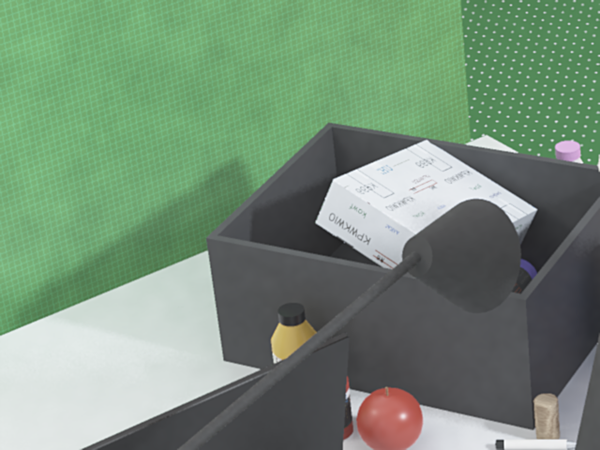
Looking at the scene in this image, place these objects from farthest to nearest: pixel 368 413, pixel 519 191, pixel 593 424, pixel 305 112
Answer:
pixel 305 112, pixel 519 191, pixel 368 413, pixel 593 424

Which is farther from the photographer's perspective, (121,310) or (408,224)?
(121,310)

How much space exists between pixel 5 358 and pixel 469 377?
1.943 ft

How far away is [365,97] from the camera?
2947mm

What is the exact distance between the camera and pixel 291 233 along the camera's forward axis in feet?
8.76

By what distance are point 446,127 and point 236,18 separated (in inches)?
16.23

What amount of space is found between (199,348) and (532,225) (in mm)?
429

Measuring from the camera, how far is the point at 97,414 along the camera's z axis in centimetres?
252.0

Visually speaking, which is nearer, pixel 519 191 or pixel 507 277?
pixel 507 277

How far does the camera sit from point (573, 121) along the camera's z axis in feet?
15.44

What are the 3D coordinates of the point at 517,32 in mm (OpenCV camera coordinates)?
(510, -453, 5121)

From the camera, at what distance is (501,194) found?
2.60m

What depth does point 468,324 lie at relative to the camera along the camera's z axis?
2.38 meters

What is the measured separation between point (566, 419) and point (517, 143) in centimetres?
226.4

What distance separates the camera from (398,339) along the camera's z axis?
243.8 centimetres

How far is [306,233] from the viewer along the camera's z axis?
8.869ft

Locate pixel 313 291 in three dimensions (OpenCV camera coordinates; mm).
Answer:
(15, 75, 2466)
